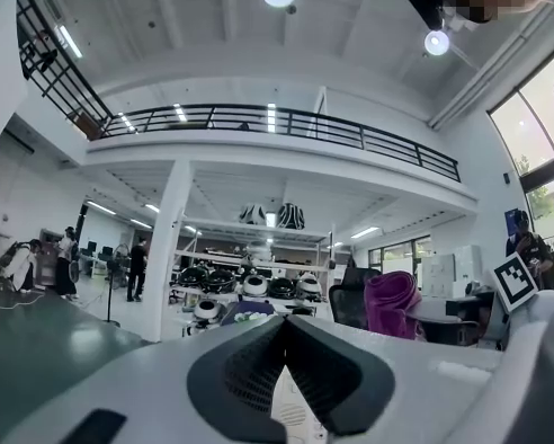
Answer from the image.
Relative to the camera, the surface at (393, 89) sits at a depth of 315.1 centimetres.
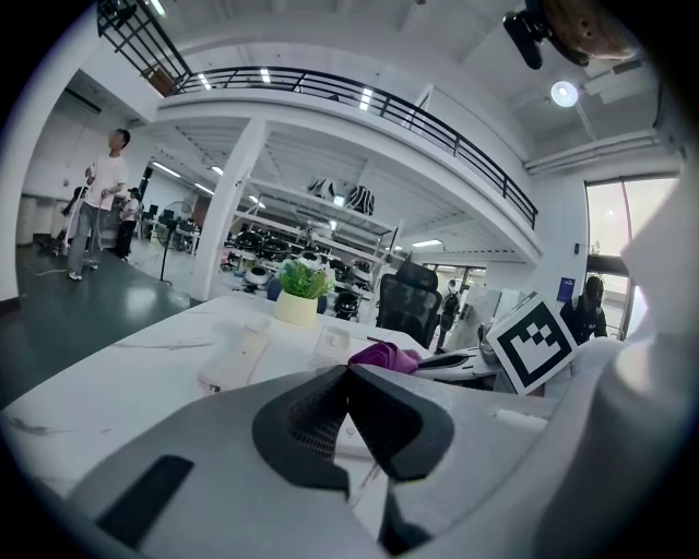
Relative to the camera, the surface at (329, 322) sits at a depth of 54.3 centimetres.
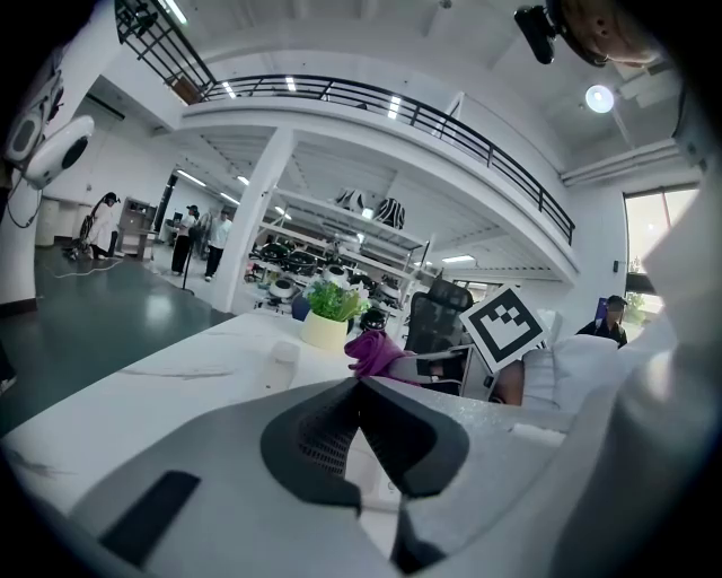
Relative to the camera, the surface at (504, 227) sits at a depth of 187.6 centimetres.
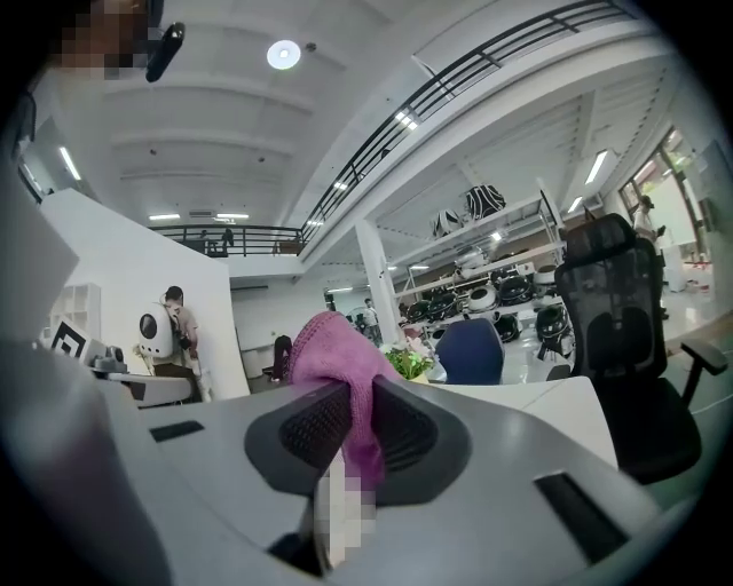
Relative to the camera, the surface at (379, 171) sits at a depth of 195.0 centimetres.
